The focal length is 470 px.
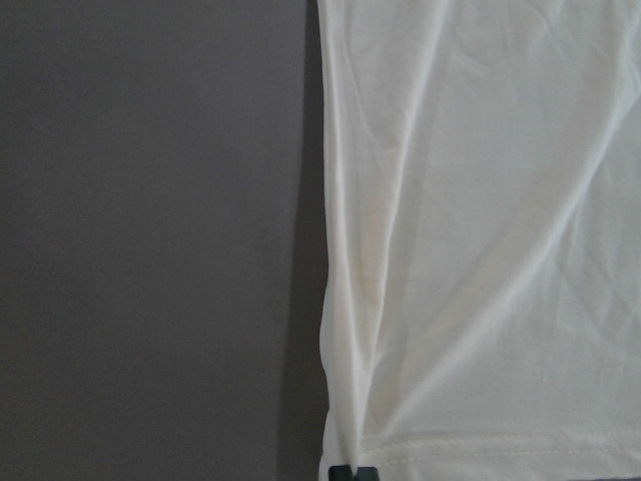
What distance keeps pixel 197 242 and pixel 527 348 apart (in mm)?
148

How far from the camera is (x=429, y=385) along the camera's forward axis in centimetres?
19.1

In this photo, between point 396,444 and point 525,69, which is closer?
point 396,444

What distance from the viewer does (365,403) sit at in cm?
18.0

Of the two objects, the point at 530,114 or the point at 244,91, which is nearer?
the point at 244,91

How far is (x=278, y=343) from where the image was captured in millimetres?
184

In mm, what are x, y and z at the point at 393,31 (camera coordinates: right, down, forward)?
(31, -92, 202)

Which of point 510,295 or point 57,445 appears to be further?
point 510,295

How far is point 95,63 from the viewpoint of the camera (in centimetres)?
17.8

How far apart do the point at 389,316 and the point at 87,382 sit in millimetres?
117

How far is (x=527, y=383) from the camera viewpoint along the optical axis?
7.99 inches

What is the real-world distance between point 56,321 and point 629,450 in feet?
0.81

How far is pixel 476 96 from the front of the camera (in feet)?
0.68

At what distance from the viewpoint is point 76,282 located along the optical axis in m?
0.17

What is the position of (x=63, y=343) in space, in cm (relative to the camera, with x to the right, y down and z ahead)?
(-9.4, 3.6, 17.0)

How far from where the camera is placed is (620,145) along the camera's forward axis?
0.22 meters

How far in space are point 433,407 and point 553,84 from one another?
0.514 feet

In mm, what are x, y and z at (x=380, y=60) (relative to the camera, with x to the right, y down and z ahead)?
(25, -79, 200)

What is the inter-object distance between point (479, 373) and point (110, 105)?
0.605ft

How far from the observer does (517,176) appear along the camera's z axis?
209 millimetres
